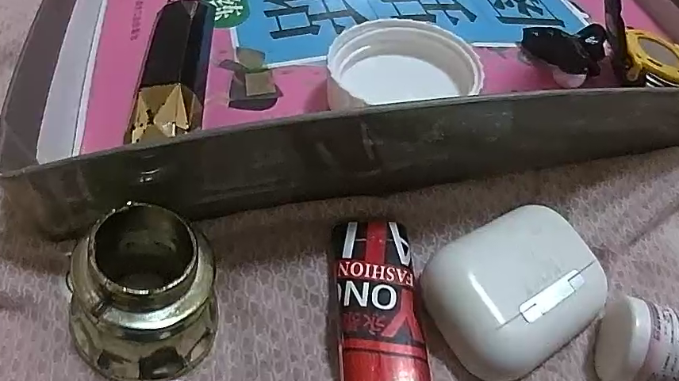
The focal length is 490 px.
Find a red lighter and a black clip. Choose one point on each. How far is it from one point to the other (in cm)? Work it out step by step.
Red lighter: pixel (385, 360), depth ≈ 12.3 cm
Black clip: pixel (563, 51), depth ≈ 16.4 cm
Gap across the image ≈ 13.0 cm
Depth gap = 16.4 - 12.3 = 4.1 cm
Straight-line distance = sqrt(gap across the image^2 + depth gap^2) = sqrt(13.0^2 + 4.1^2) = 13.6 cm
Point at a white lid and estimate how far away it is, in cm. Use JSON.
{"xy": [404, 71], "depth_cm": 15.2}
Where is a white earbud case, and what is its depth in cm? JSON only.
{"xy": [512, 293], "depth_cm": 12.8}
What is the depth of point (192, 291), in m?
0.110
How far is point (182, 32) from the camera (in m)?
0.144
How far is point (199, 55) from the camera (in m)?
0.144
